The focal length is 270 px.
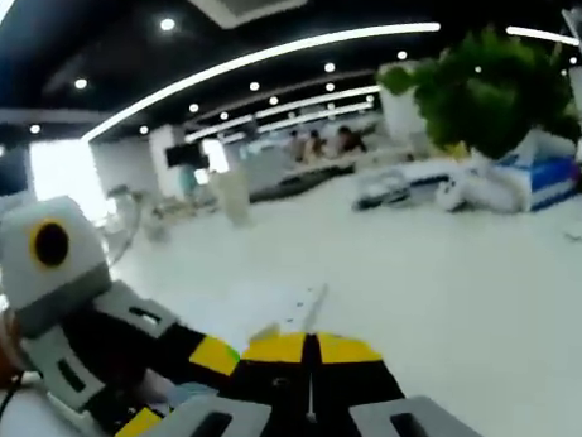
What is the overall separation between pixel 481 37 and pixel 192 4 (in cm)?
313.4

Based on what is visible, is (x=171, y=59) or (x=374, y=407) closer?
(x=374, y=407)

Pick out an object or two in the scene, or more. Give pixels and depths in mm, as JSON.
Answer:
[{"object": "paper", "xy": [288, 297], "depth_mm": 234}]

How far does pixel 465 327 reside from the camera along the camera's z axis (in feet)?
0.418

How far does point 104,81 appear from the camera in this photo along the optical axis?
118.10 inches

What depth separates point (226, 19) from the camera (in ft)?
7.617

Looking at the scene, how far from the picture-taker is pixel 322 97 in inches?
202.60

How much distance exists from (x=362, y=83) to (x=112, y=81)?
15.717 feet

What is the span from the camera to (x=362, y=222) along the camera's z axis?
0.395 m

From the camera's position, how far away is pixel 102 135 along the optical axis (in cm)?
453.5

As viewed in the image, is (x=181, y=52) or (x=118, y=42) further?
(x=181, y=52)

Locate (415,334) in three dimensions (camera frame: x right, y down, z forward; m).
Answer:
(0.075, 0.071, 0.141)

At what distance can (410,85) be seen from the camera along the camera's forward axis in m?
0.382

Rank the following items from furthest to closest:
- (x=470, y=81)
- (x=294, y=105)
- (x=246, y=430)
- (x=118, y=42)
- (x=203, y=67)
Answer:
(x=294, y=105), (x=203, y=67), (x=118, y=42), (x=470, y=81), (x=246, y=430)

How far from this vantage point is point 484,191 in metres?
0.282

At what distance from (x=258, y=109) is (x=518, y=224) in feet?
18.392

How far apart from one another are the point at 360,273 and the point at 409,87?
0.337 metres

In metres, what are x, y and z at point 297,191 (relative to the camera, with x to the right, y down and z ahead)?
(0.021, -0.090, 0.887)
